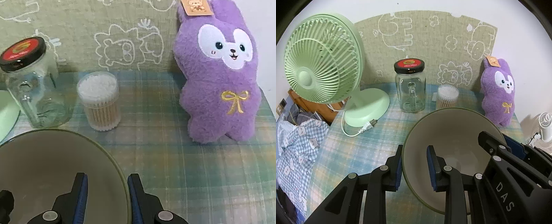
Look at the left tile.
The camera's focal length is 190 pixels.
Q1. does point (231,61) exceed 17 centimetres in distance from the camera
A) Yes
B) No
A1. A) Yes

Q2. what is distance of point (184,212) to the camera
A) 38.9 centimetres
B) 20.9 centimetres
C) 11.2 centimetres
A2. B) 20.9 centimetres

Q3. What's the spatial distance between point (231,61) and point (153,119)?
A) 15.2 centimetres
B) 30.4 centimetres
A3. A) 15.2 centimetres

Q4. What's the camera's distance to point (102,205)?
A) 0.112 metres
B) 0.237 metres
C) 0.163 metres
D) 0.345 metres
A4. A) 0.112 metres

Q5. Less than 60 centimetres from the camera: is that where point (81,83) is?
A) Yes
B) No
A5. A) Yes

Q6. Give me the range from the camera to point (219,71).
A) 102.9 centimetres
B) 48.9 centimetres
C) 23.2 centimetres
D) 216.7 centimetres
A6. C) 23.2 centimetres

